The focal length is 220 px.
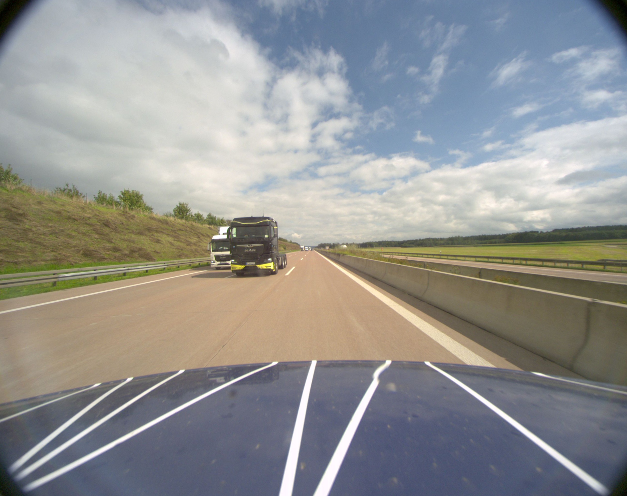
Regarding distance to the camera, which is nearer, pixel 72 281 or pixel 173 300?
pixel 173 300

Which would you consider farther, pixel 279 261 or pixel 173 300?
pixel 279 261

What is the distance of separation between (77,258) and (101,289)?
9.33 metres

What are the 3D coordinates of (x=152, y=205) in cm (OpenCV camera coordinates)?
(-3333, -923, 4511)

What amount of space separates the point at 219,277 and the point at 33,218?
17.7 metres

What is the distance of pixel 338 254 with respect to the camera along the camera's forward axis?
27.4 m

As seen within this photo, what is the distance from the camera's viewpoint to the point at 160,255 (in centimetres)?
2570

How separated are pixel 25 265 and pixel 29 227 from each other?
578 cm

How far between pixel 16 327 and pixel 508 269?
25007 mm

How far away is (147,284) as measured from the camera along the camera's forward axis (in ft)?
40.1

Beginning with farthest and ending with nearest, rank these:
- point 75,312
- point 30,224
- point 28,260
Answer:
point 30,224 → point 28,260 → point 75,312

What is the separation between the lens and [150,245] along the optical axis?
2653 cm

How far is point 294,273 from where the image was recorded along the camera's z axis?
1505 centimetres

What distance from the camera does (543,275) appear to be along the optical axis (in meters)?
12.8

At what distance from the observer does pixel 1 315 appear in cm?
671

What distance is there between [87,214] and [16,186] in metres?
4.99

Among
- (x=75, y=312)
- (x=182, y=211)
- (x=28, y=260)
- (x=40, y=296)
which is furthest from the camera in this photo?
(x=182, y=211)

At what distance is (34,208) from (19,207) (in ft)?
4.41

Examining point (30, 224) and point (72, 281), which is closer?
point (72, 281)

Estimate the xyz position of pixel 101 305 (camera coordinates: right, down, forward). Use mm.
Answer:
(-7239, 1859, 7468)

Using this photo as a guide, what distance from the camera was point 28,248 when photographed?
14609 mm

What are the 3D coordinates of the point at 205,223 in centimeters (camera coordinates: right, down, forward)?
(-3074, -748, 6191)

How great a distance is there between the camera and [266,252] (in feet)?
41.0
